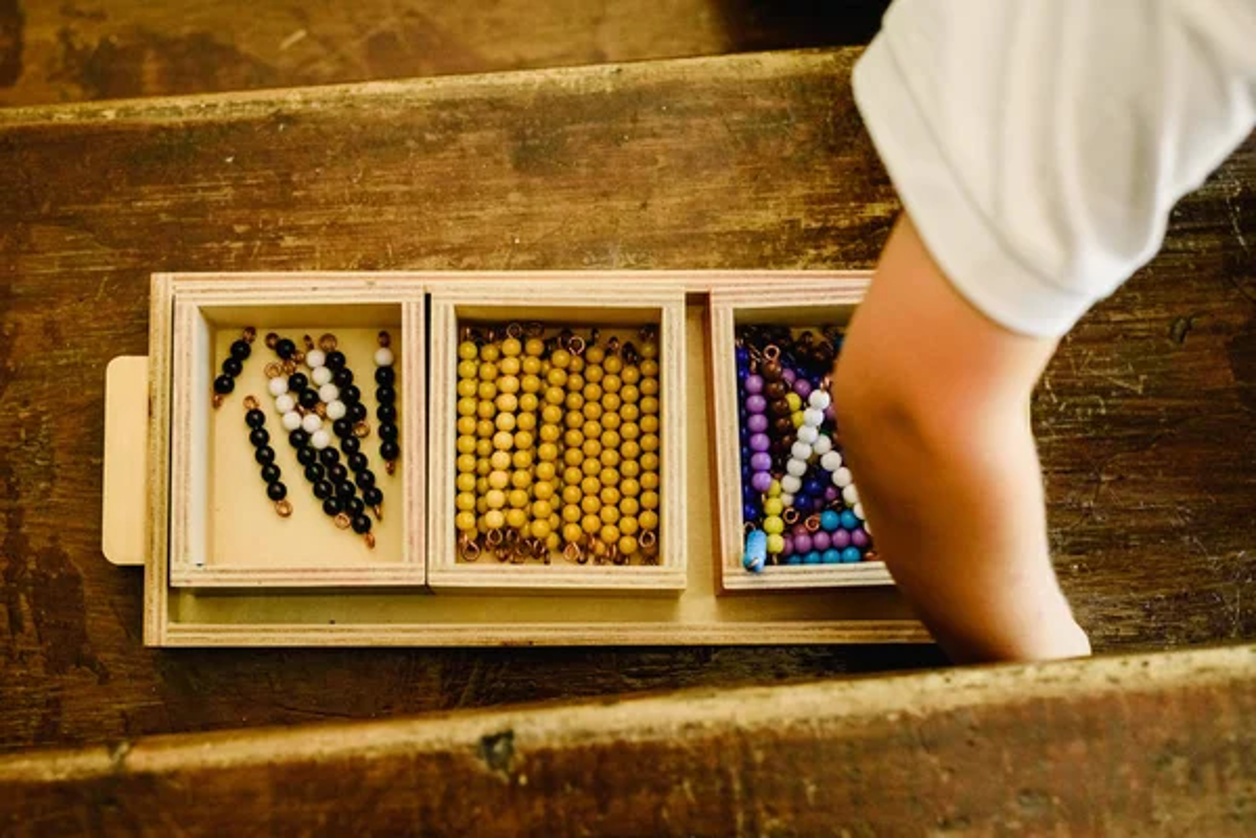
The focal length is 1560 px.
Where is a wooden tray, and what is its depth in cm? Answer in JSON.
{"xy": [405, 575], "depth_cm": 48.8}
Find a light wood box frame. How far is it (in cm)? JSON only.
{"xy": [199, 417], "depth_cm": 51.4}
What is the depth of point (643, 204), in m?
0.537
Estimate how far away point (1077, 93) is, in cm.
29.9
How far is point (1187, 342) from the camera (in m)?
0.524
